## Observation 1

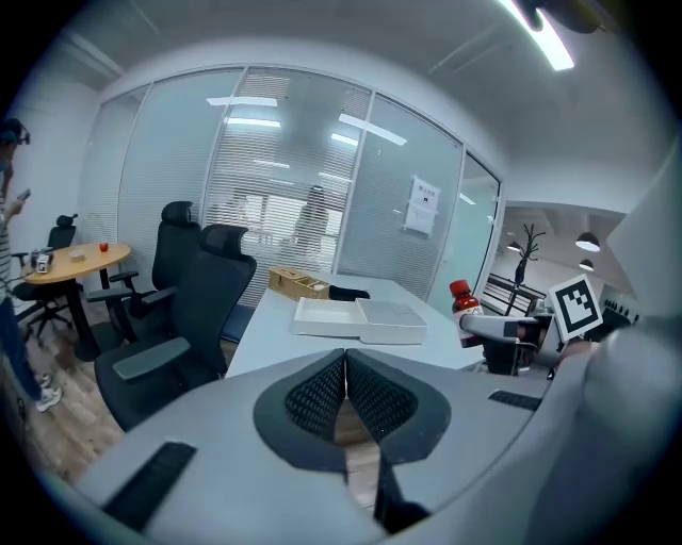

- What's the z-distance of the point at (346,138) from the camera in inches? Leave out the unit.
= 39.4
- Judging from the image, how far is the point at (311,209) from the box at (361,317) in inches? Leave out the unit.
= 34.6
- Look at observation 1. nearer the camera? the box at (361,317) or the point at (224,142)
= box at (361,317)
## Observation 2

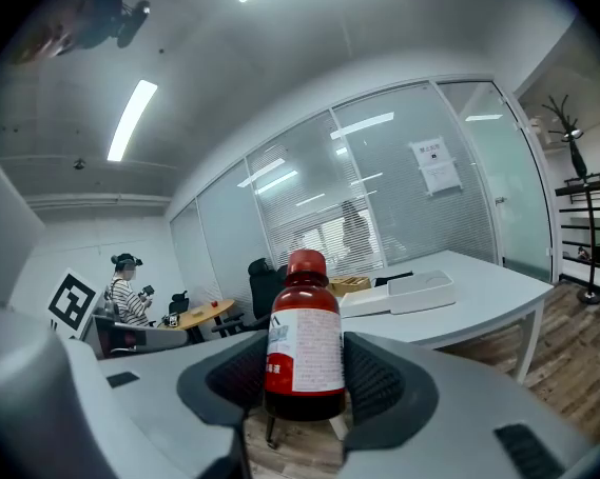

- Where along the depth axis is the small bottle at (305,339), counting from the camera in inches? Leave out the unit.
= 2.9
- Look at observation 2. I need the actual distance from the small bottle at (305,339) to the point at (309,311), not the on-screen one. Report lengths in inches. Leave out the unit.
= 0.6
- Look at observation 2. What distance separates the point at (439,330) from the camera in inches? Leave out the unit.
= 13.0
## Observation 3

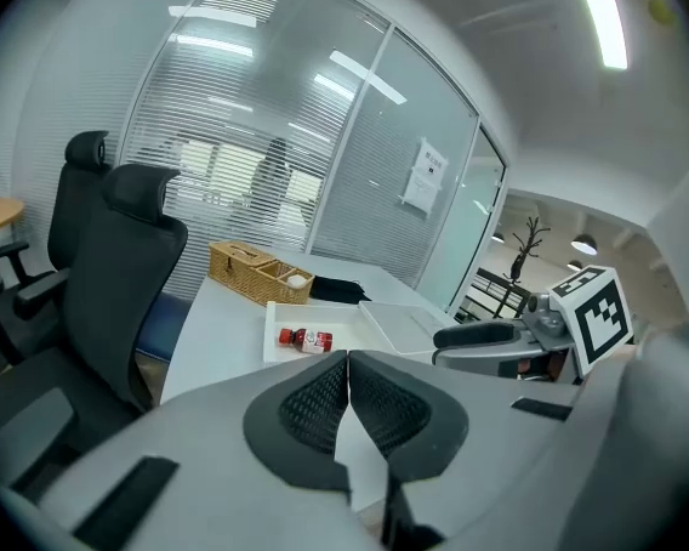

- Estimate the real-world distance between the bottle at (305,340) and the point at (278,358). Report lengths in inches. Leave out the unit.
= 2.4
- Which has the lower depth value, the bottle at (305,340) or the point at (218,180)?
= bottle at (305,340)
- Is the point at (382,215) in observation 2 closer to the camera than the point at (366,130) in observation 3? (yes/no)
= No
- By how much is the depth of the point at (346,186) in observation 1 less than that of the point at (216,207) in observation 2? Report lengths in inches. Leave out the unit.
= 34.1
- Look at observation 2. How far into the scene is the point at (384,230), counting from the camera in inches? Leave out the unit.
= 48.7
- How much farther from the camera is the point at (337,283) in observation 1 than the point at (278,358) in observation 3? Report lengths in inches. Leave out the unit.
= 29.0
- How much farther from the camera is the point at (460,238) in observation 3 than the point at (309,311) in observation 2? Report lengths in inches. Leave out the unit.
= 62.8
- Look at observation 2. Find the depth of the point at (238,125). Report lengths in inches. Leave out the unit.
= 70.8
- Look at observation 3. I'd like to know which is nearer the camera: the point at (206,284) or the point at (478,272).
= point at (206,284)
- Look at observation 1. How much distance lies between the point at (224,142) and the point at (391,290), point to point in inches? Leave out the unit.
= 64.0
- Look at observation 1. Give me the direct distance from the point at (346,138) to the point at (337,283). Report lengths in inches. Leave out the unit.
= 42.4
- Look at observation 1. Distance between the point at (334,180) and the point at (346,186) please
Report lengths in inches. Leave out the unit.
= 4.2
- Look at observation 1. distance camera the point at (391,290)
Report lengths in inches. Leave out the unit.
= 44.9
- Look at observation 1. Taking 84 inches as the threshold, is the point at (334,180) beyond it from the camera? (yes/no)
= No
